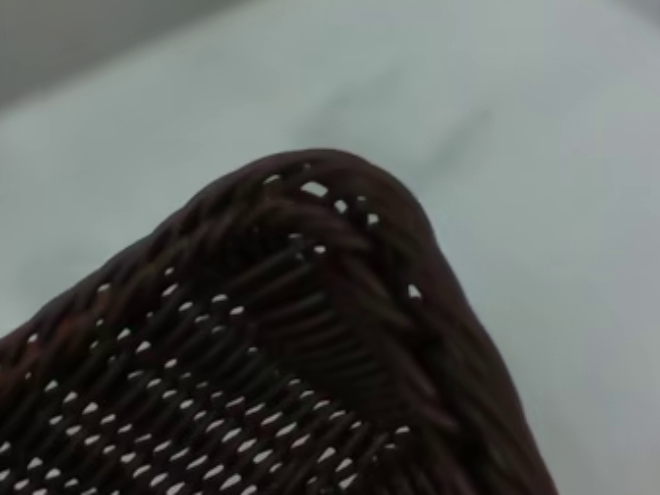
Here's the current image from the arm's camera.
<question>Which of these is closer to the viewer: point (609,260) or point (494,118)?</question>
<answer>Between point (609,260) and point (494,118), the one closer to the camera is point (609,260).</answer>
<question>Point (12,179) is how far from the camera in millimeters?</question>
<answer>The estimated depth of point (12,179) from the camera is 719 millimeters.</answer>
<question>Camera-to-point (358,36) range in millimeters?</question>
<answer>The photo places point (358,36) at a depth of 743 millimeters.</answer>
<question>Estimate depth: point (529,411). Use millimeters.</question>
<answer>The camera sees point (529,411) at a depth of 505 millimeters.</answer>
<question>How far off is point (238,107) from whoever took this picture in millimeters?</question>
<answer>The camera is separated from point (238,107) by 718 millimeters.</answer>
